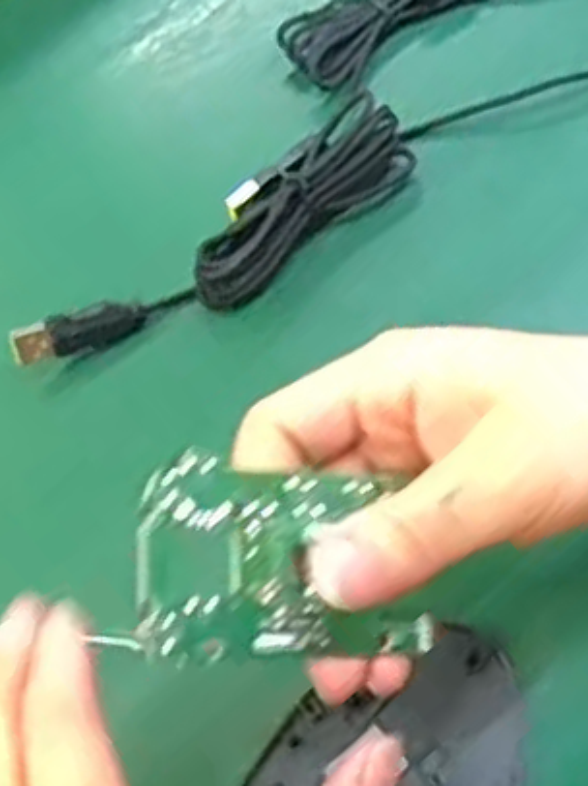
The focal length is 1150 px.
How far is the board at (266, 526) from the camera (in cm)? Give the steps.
Endpoints: (135, 626), (436, 624)
Physical span ≈ 7.2 cm
Span in pixels = √((436 - 135)² + (626 - 624)²) = 301 px
Depth = focal length × physical span / span in pixels = 1150 × 7.2 / 301 = 27.5 cm
